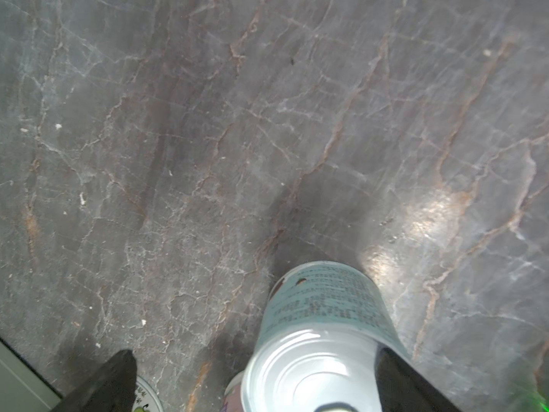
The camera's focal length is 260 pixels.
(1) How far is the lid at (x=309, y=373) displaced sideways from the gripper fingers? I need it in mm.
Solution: right: 23
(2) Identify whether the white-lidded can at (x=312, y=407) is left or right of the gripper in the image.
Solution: right
